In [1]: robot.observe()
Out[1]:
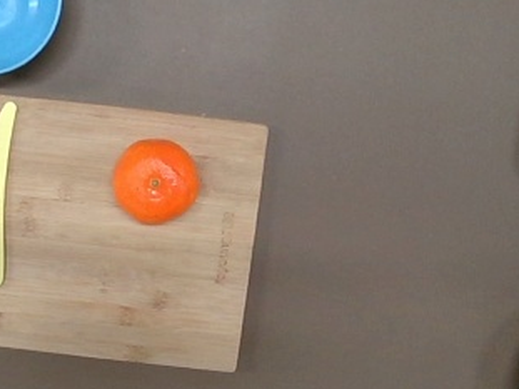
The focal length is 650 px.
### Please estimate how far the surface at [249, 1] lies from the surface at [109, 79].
around 14.7 centimeters

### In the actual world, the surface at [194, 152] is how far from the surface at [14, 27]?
around 19.9 centimeters

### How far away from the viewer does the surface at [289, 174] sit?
around 62.4 centimeters

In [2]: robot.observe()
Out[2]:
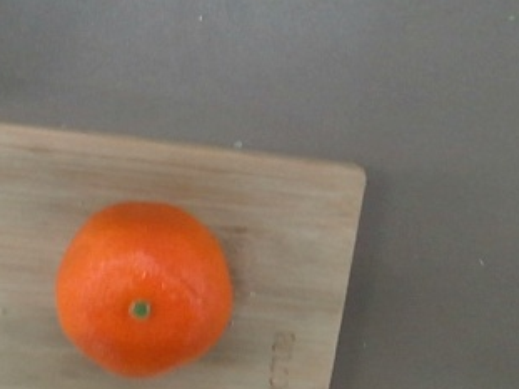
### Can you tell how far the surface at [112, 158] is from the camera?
around 29.3 centimeters

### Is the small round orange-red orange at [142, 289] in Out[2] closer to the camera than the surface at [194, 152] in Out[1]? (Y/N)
Y

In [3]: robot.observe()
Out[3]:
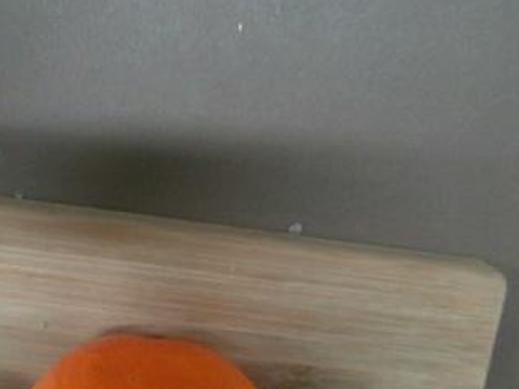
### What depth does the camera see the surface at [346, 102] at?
around 19.6 centimeters

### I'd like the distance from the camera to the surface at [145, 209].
around 19.3 centimeters

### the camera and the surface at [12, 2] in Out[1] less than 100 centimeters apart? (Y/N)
Y

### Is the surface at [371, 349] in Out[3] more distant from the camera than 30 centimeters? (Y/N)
N

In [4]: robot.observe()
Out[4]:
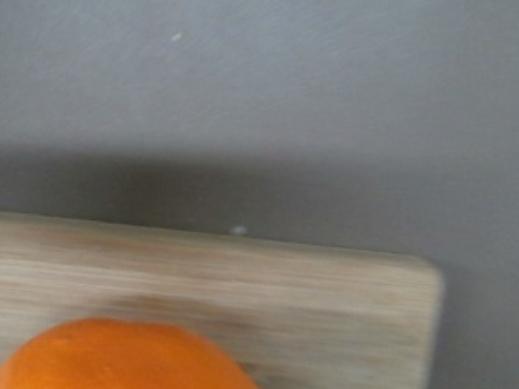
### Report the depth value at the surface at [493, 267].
around 21.8 centimeters

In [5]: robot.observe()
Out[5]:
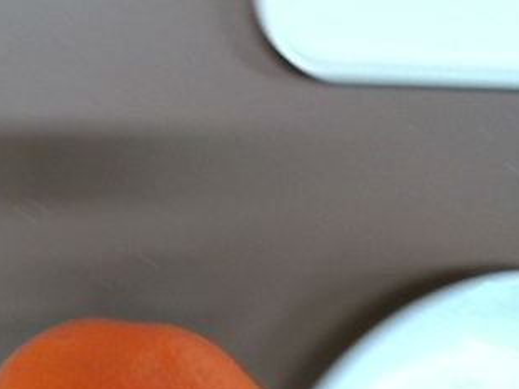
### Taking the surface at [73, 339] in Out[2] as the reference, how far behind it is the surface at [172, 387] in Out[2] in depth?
around 6.0 centimeters

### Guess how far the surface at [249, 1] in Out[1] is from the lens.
around 59.7 centimeters

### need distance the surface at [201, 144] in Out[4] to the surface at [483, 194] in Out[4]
around 9.0 centimeters

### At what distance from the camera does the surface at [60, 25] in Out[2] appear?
around 29.3 centimeters

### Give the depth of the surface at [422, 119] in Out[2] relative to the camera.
around 32.7 centimeters

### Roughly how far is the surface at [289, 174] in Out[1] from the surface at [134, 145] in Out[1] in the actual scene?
around 15.6 centimeters

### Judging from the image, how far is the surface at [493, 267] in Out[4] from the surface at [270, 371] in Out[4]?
around 7.9 centimeters

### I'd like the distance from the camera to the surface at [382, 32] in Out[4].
around 20.1 centimeters

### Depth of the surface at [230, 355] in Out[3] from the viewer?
around 18.9 centimeters

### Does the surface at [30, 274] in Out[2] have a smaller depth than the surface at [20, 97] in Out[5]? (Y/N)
N

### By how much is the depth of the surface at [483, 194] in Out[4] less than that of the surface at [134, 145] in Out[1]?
33.4 centimeters

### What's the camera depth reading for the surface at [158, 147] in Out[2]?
around 29.6 centimeters

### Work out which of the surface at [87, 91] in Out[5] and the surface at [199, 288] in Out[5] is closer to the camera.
the surface at [87, 91] in Out[5]

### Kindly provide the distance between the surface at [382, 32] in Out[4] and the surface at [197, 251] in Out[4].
around 8.6 centimeters

